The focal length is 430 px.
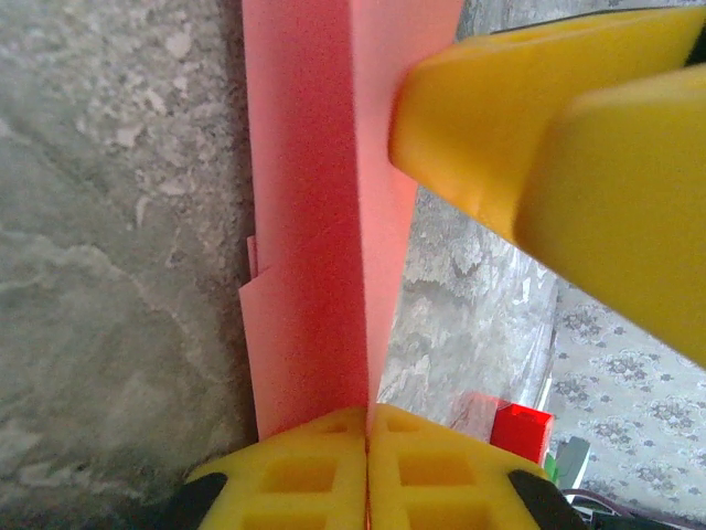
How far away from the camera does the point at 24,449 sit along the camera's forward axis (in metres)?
0.04

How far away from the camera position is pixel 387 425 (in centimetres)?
8.0

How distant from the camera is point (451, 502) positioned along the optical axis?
5.7 centimetres

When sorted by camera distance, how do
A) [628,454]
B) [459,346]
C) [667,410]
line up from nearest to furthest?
[459,346] < [667,410] < [628,454]

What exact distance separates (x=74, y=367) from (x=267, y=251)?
30 mm

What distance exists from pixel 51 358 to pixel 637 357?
684mm

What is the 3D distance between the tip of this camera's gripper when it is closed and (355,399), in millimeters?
13

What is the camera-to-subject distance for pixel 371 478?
6.1 cm

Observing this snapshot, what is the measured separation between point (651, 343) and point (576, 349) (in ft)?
0.31

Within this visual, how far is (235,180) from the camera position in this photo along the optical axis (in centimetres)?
6.4

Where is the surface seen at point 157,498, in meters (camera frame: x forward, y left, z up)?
(0.061, 0.029, -0.033)

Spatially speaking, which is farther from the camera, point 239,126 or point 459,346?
point 459,346

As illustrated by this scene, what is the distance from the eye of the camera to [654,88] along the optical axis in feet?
0.12

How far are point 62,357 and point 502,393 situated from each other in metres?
0.30

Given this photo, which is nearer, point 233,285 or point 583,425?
point 233,285

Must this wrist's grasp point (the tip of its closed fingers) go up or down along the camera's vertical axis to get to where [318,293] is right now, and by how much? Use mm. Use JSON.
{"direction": "up", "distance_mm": 30}

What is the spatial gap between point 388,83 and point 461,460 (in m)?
0.06

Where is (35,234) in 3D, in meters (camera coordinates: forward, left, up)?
(0.043, 0.032, 0.003)

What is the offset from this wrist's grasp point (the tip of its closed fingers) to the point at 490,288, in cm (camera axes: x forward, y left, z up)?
(12.4, -6.5, 2.3)

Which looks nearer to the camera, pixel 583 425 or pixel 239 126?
pixel 239 126

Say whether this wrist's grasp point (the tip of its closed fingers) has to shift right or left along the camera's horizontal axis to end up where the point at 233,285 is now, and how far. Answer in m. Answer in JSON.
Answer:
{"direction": "left", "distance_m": 0.021}

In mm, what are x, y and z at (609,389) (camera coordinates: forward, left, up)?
(621, -363, -179)

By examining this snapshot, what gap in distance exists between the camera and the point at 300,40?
0.198ft

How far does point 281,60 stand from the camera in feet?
0.20

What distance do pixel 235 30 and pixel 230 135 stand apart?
0.047 feet

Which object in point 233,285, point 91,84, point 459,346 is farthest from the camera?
point 459,346

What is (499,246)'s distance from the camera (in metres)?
0.22
